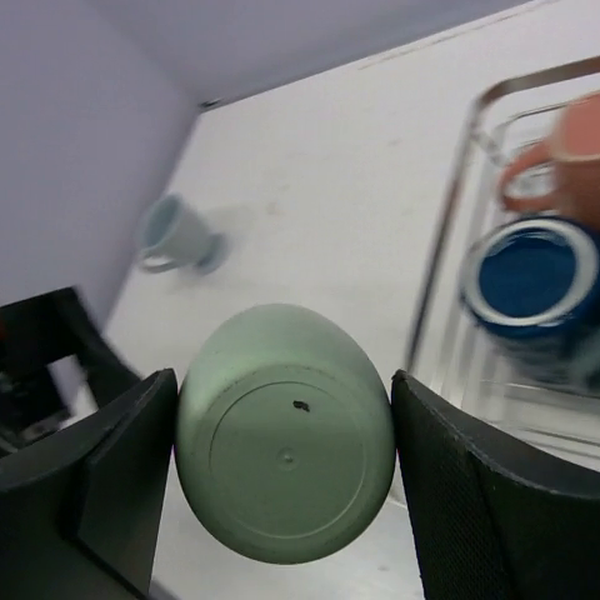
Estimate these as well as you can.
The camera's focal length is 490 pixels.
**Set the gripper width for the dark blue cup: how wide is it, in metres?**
about 0.084 meters

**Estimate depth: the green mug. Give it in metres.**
about 0.117 meters

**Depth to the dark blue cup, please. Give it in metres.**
about 0.282 meters

